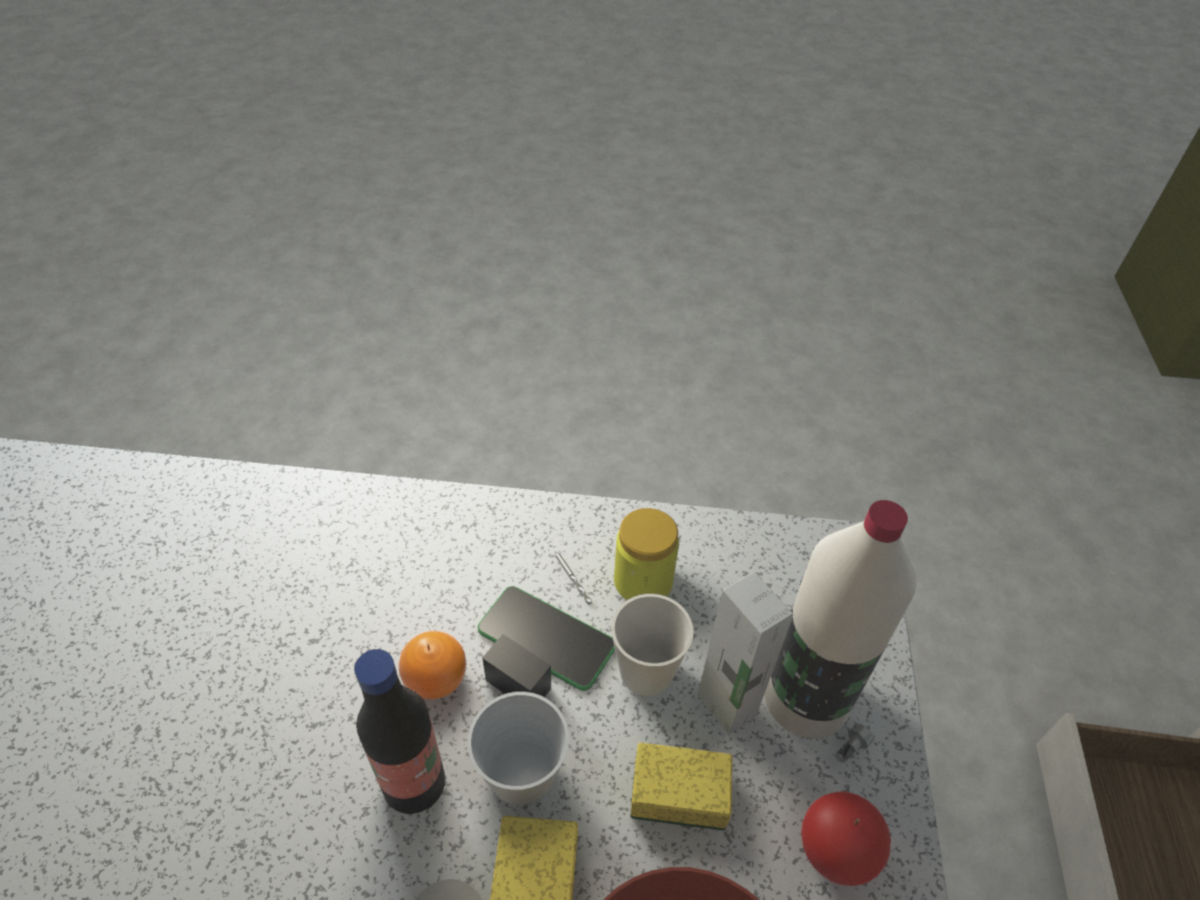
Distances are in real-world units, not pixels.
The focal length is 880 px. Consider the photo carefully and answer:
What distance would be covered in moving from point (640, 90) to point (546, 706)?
108.90 inches

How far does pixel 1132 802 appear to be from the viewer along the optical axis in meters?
1.46

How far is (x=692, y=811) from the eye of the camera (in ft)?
2.60

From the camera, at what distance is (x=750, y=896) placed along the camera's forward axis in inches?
28.10

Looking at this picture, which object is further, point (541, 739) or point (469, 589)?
point (469, 589)

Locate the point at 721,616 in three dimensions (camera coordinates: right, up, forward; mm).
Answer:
(109, -149, 782)

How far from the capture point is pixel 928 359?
2205mm

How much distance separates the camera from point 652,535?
3.014 feet

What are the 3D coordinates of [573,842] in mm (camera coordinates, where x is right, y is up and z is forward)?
(-23, -346, 771)

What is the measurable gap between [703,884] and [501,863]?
0.17m

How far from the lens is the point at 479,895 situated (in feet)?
2.49

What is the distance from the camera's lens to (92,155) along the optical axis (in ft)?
8.98

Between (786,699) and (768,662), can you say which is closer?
(768,662)

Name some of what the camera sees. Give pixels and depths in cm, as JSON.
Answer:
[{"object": "cup", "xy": [518, 746], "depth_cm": 86.2}, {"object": "sponge", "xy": [682, 786], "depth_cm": 80.4}]

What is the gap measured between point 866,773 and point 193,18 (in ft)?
12.28

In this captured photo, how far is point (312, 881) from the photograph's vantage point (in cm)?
77.9

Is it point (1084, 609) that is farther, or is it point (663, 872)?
point (1084, 609)

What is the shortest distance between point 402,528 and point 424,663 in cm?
22.5
